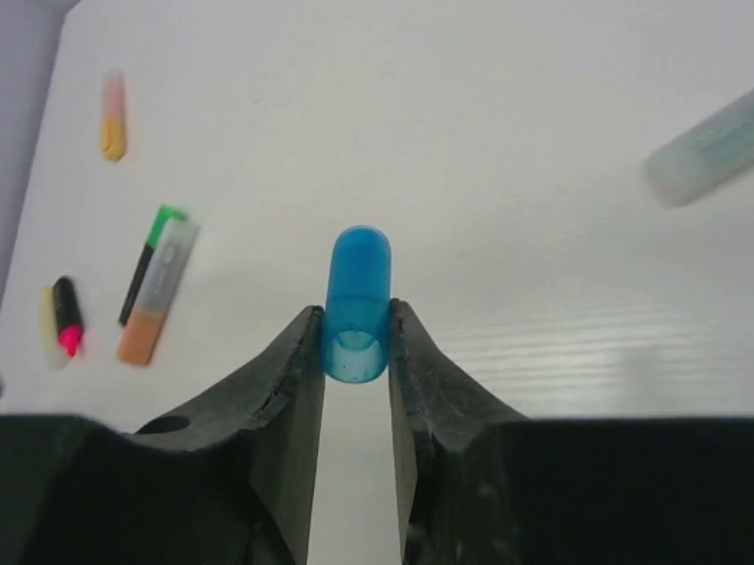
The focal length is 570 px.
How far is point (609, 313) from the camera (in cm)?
23.4
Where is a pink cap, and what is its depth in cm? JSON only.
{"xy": [69, 340], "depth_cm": 50.4}
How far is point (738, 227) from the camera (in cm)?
21.2
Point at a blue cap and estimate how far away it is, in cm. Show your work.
Pixel: (356, 319)
Edges: (325, 303), (388, 305)
Size in pixels = √((388 − 325)² + (305 − 303)²) = 63 px
True size ≈ 1.6 cm
Depth = focal length × true size ÷ size in pixels = 570 × 1.6 ÷ 63 = 14.5 cm
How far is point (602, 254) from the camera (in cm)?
24.2
